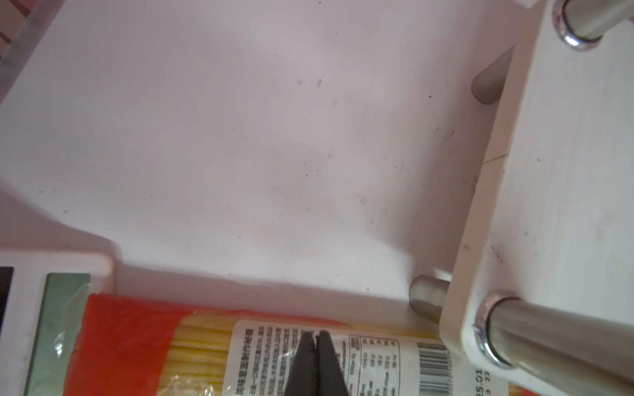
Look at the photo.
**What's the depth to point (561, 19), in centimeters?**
14.3 cm.

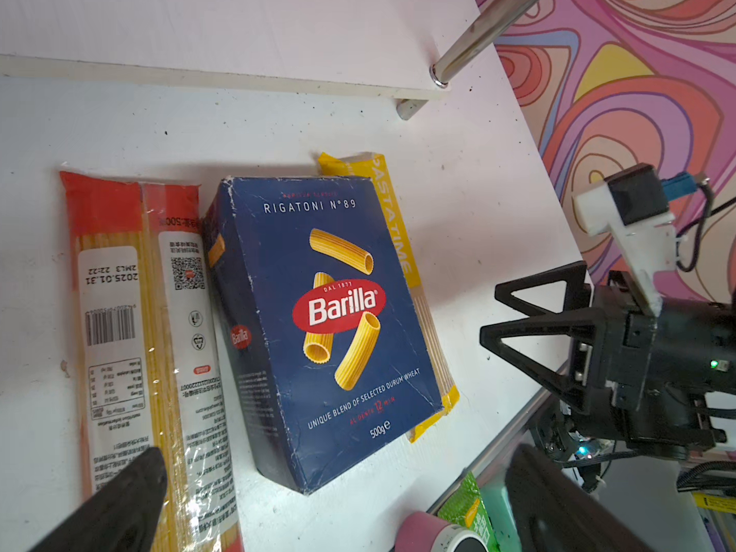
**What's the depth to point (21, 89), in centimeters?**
22.1 cm.

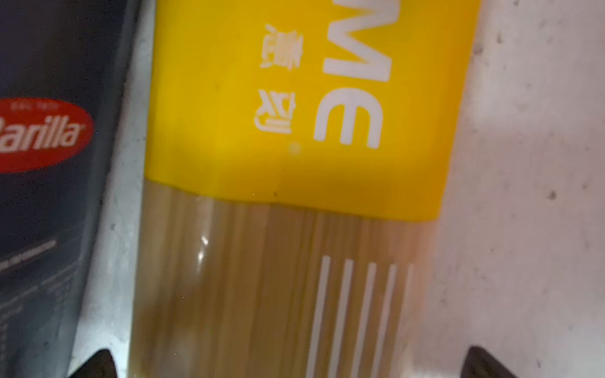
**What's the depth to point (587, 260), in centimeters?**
11.3 cm.

